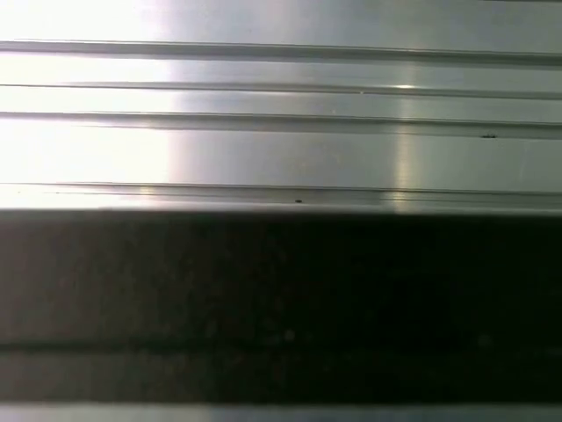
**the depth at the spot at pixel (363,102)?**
19.7 centimeters

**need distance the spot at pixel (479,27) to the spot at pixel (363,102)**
7.8 centimeters

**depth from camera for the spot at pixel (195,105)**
19.5 centimeters

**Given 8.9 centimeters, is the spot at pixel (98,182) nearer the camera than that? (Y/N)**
N

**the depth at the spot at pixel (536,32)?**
19.6 centimeters

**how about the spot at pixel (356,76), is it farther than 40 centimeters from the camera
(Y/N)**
N

